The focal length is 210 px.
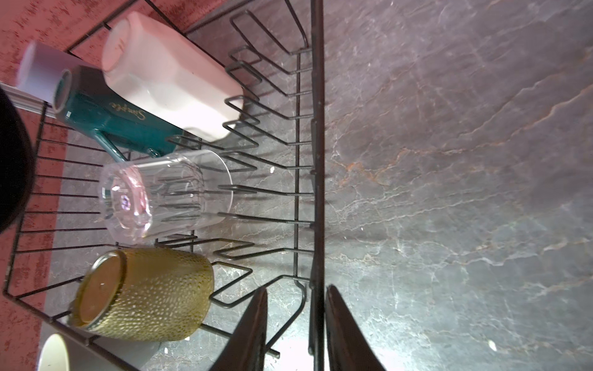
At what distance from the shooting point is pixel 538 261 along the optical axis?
0.473ft

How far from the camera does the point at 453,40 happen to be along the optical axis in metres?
0.186

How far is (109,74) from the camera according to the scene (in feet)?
0.566

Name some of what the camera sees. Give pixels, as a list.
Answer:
- upturned amber glass (144, 296)

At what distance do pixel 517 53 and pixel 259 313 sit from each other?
0.827ft

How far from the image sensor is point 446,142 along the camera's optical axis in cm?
17.8

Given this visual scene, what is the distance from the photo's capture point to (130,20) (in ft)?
0.553

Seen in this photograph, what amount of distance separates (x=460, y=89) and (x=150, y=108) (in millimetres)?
276

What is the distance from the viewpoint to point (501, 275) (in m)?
0.152

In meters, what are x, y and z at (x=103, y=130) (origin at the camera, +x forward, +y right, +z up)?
(0.232, -0.211, 0.053)

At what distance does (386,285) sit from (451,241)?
0.205 feet

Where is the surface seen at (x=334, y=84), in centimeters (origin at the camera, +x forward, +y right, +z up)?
(23.2, 4.6, 10.0)

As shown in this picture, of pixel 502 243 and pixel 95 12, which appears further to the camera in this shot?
pixel 95 12

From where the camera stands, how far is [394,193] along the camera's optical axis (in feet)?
0.625

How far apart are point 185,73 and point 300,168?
139 mm

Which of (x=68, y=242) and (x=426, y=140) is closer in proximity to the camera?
(x=426, y=140)

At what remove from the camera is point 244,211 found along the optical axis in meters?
0.265

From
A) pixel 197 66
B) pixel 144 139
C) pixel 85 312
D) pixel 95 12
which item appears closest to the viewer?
pixel 85 312
